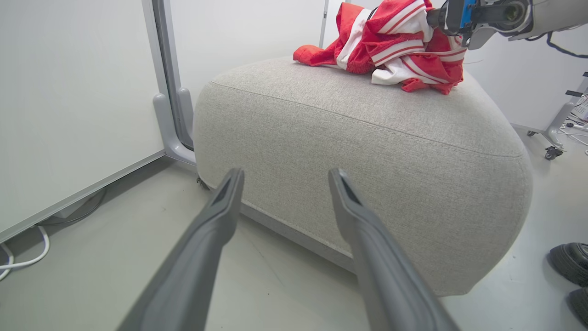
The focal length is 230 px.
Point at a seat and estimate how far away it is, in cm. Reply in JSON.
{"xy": [367, 151], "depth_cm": 29.1}
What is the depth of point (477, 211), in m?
0.252
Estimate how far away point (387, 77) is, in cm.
33.6
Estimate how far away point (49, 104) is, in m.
0.401
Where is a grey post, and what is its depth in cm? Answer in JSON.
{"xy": [170, 92], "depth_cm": 65.9}
